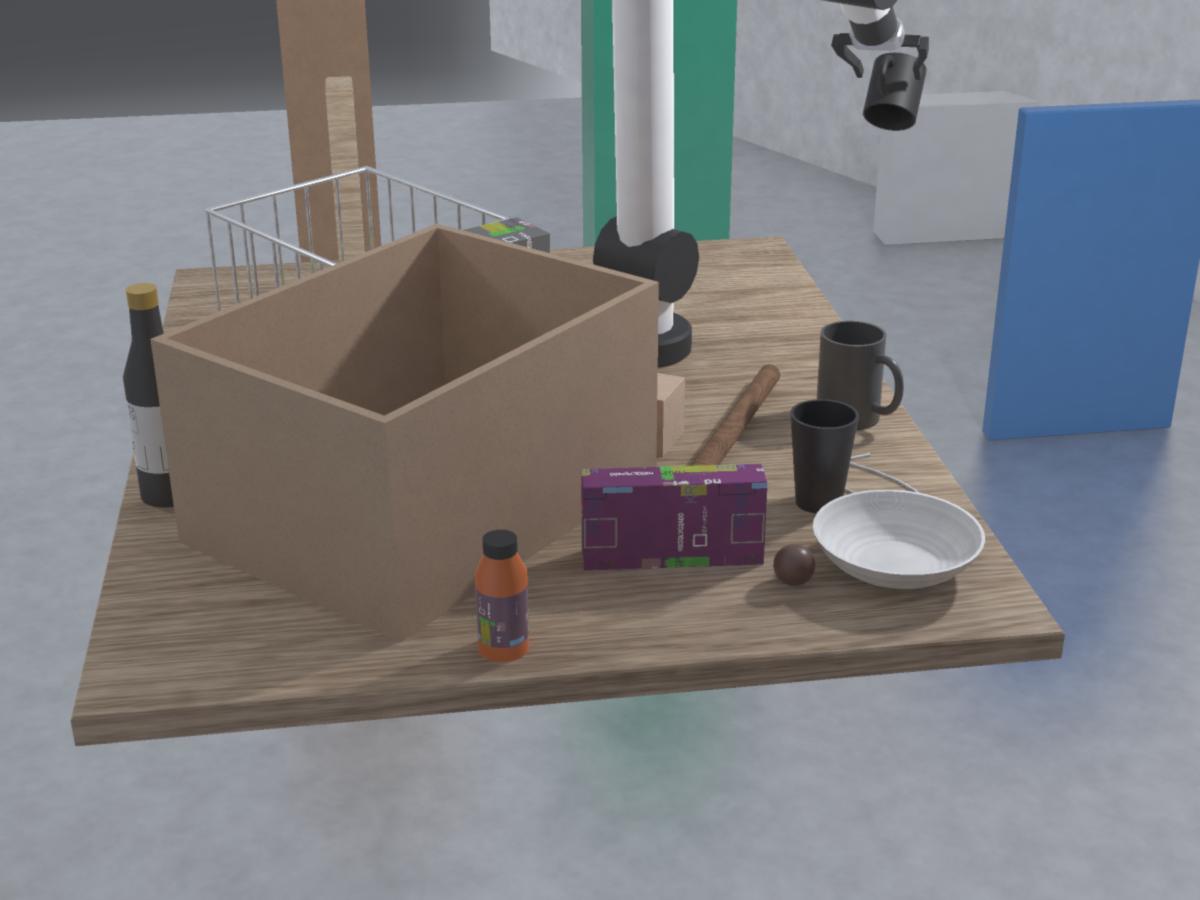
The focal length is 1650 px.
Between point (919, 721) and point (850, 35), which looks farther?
point (919, 721)

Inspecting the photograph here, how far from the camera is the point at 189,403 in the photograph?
5.068 ft

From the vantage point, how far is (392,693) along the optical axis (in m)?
1.420

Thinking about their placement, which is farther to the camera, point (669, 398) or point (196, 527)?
point (669, 398)

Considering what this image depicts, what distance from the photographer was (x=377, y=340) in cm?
178.7

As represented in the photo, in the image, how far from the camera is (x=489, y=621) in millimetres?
1439

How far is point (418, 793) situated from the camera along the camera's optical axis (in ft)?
8.434

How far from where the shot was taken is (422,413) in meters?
1.420

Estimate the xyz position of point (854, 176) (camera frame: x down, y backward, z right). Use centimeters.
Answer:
(-87.7, -529.0, 81.6)

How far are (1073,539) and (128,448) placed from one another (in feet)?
6.602

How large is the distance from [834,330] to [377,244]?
1.952 m

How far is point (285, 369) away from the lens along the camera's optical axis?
168.5 cm

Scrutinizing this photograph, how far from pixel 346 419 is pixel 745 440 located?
57.1cm

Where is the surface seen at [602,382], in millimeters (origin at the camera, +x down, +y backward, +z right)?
(-67, -1635, 2)

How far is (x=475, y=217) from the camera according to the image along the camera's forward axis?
4.978 metres

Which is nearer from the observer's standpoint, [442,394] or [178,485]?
[442,394]

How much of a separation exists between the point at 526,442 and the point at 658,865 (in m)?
1.073
